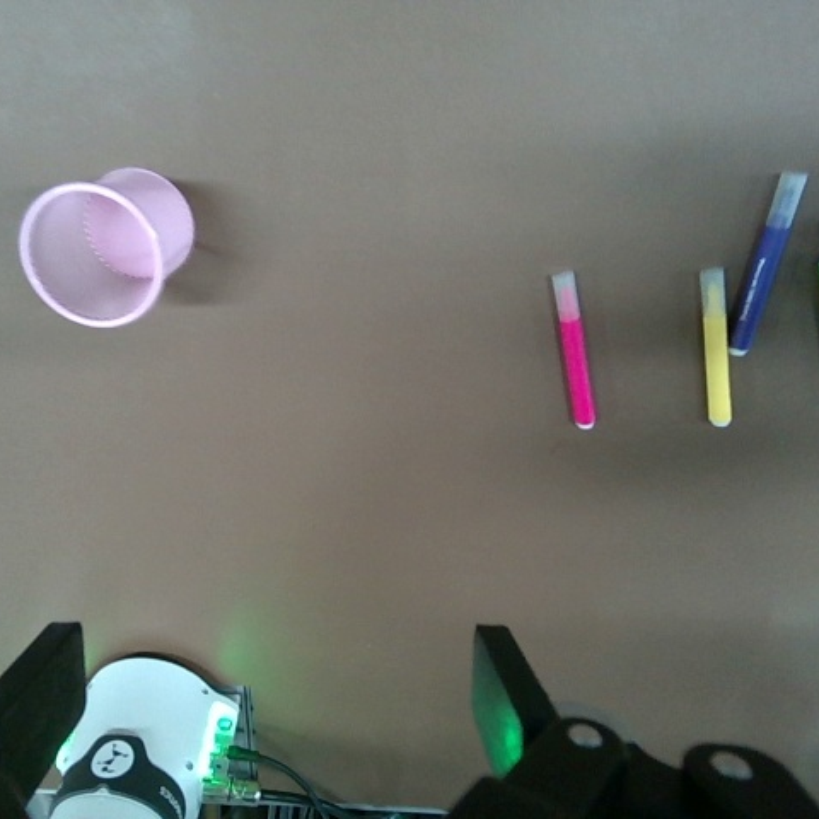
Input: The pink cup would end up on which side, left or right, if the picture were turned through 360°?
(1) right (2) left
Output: 2
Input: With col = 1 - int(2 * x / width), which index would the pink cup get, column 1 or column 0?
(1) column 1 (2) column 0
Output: 1
